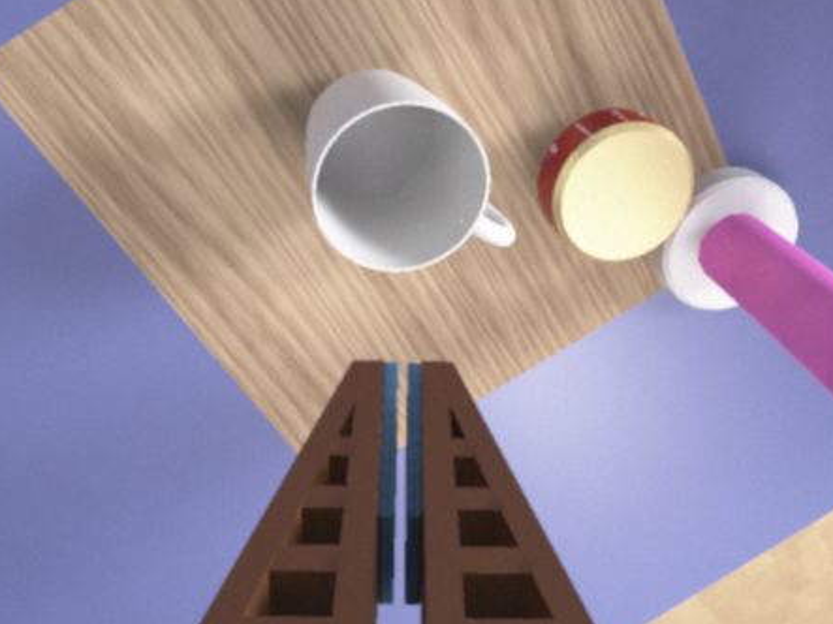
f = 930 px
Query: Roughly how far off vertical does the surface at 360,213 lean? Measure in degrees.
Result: 6 degrees
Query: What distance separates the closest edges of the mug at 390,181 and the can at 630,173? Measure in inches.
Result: 1.3 in
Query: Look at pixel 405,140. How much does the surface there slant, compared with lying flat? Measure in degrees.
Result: 0 degrees
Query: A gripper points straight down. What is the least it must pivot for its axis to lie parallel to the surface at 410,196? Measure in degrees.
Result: 7 degrees
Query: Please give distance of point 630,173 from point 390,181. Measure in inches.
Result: 5.3 in
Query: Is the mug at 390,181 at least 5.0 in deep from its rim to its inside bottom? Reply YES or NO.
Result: NO
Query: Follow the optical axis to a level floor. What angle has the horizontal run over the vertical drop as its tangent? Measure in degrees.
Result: 31 degrees
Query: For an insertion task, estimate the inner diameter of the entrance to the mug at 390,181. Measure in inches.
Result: 3.2 in
